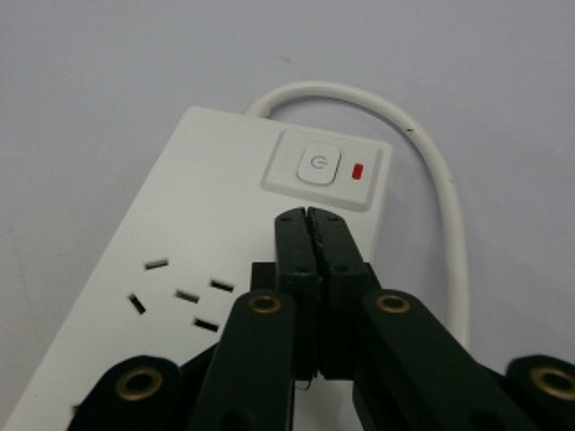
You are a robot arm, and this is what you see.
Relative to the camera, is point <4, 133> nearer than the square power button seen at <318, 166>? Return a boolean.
false

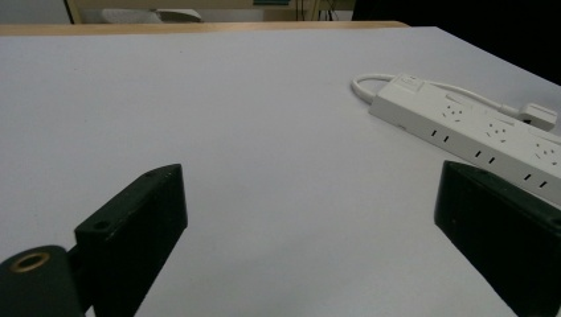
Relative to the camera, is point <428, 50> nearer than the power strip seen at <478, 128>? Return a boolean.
false

